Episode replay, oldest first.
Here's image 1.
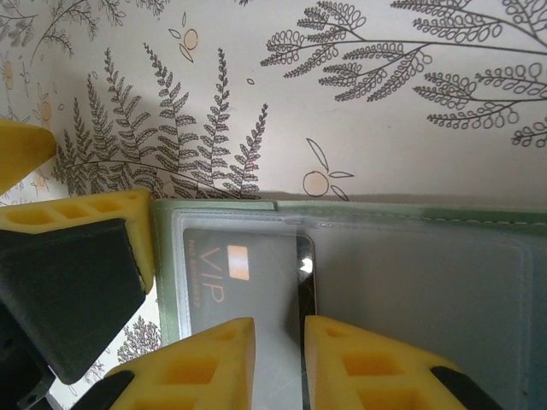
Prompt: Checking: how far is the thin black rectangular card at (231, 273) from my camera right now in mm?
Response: It's about 117 mm away.

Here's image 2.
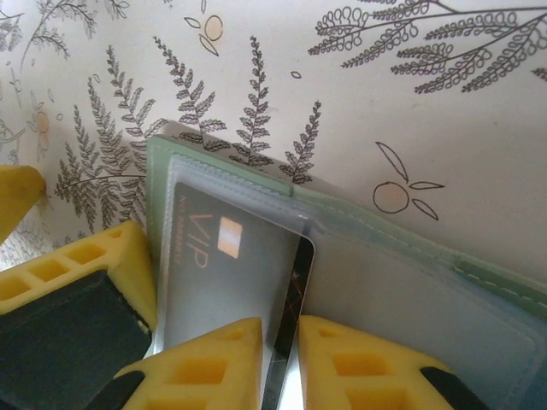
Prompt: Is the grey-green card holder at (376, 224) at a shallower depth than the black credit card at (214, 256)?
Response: Yes.

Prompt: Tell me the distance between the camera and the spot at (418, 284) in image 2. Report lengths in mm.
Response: 78 mm.

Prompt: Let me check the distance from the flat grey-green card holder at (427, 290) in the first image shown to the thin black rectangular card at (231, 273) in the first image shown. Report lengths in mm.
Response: That's roughly 64 mm.

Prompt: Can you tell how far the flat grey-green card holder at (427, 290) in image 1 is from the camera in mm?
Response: I'd say 83 mm.

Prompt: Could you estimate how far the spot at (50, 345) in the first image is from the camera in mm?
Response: Close to 98 mm.

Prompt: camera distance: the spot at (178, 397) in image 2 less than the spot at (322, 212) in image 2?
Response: Yes.

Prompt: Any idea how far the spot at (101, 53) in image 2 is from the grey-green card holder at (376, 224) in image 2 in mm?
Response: 129 mm or so.

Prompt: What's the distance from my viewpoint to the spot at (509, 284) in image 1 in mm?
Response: 74 mm.

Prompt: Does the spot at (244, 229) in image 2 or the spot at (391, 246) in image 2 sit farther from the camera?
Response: The spot at (244, 229) in image 2 sits farther back.

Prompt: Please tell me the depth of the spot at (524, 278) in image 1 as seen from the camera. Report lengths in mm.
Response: About 73 mm.

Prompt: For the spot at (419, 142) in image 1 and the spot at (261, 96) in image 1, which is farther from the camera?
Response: The spot at (261, 96) in image 1 lies farther out.

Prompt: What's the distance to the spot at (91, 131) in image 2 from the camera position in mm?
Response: That's 149 mm.

